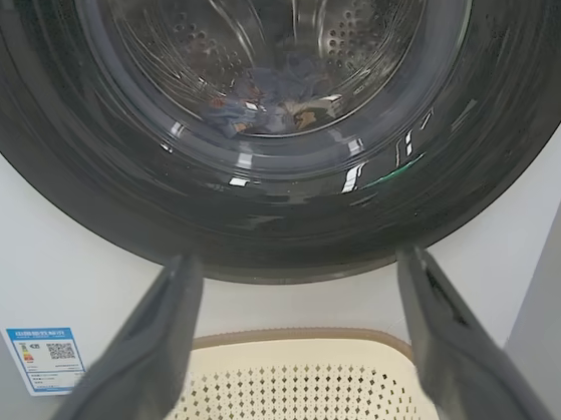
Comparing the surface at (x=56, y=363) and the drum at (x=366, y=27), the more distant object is the surface at (x=56, y=363).
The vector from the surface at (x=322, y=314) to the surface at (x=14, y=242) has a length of 31.0 cm.
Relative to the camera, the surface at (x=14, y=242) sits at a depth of 46.0 cm.
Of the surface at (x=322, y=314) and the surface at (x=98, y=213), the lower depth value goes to the surface at (x=98, y=213).
